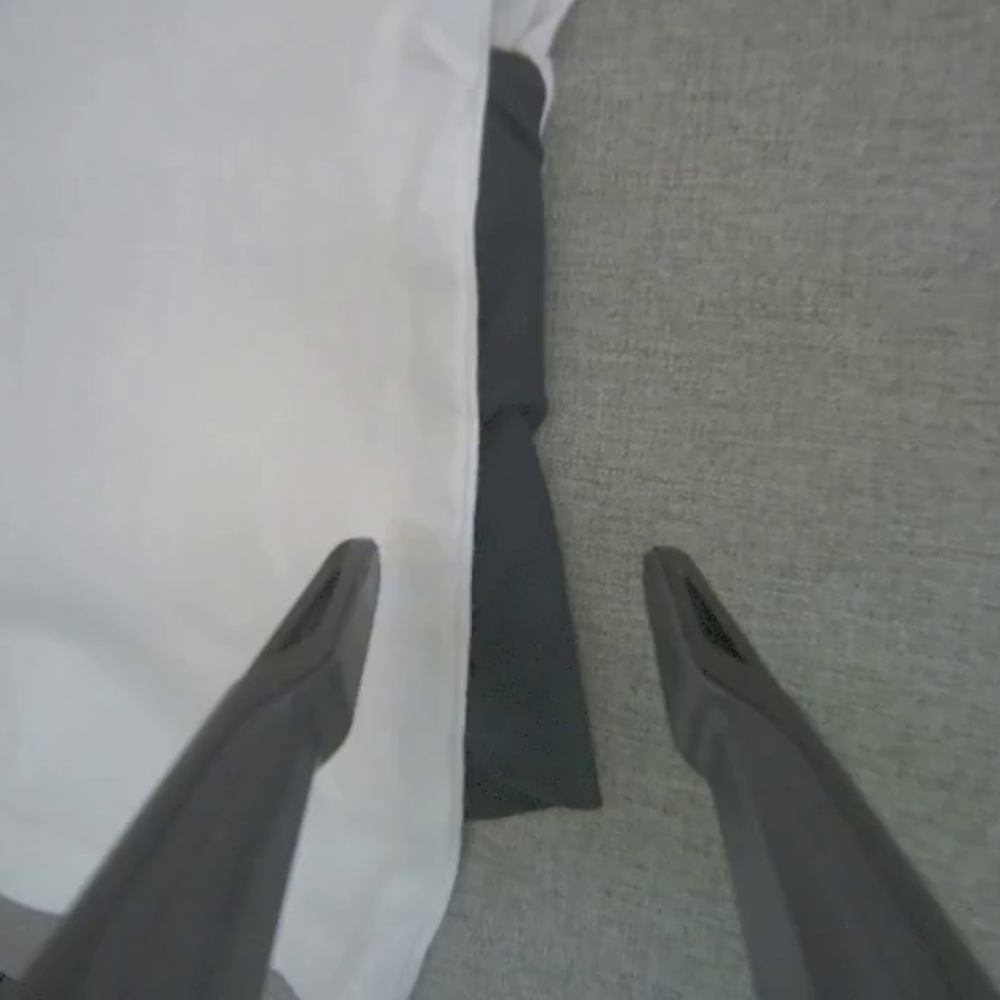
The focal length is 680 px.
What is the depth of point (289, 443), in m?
0.138
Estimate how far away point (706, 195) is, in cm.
10.7
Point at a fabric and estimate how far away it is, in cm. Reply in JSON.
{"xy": [529, 745], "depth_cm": 12.1}
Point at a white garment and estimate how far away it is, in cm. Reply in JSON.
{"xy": [35, 279], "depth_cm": 16.0}
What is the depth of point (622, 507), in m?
0.112
